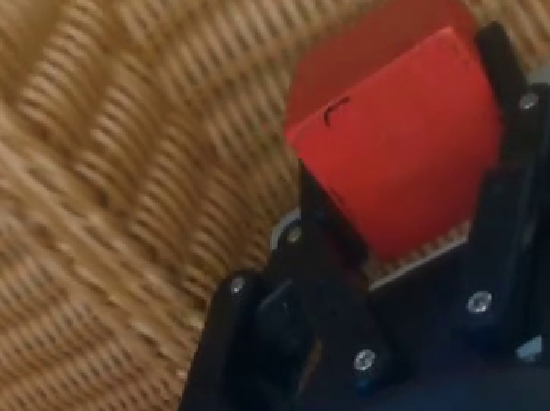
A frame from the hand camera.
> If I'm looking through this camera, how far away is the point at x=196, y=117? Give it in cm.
31.5 centimetres
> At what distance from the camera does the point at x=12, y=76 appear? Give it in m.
0.262 metres
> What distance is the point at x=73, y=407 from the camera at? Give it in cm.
40.2 centimetres
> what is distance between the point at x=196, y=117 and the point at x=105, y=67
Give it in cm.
3.8 centimetres
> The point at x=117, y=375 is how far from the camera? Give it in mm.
390 millimetres
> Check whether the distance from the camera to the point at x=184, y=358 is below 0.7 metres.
yes
